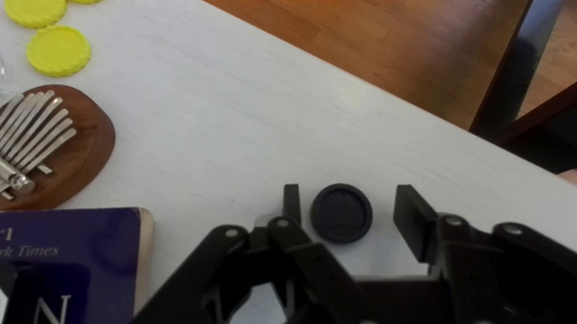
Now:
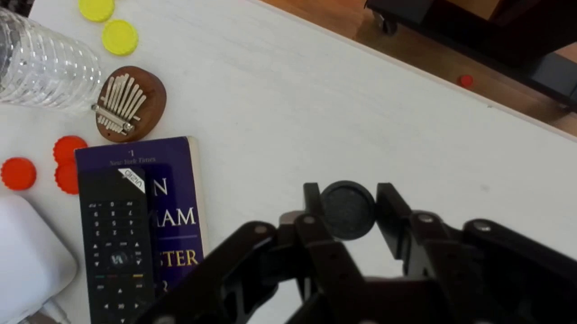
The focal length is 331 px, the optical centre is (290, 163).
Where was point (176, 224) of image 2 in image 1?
out of view
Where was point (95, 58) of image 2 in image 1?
[2, 71]
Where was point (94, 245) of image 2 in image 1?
out of view
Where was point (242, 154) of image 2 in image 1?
hidden
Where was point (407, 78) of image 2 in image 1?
[499, 155]
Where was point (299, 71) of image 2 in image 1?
[342, 129]
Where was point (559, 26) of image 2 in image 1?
[552, 154]
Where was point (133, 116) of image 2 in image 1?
[39, 165]
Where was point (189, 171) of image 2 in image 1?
[127, 282]
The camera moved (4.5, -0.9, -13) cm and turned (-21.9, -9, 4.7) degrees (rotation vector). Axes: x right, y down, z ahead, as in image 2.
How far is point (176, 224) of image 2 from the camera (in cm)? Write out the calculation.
Same point in image 1: out of view, so can't triangulate
Depth by eye ≈ 28.0 cm
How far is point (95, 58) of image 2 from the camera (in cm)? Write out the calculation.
Same point in image 1: (2, 71)
Lens distortion: small
With the camera's turn undone = (2, 71) rotated by (21.9, 9, -4.7) degrees = (32, -41)
Disparity in y = -41 - 58 = -99 px
Pixels from centre = -41 - 163 = -204 px
Depth = (focal length × move down - pixels from centre × move ahead) / disparity = (331 × (-0.9) - (-204) × (-13)) / (-99) = (-297.9 - 2652) / (-99) = -2949.9 / (-99) = 29.8 cm
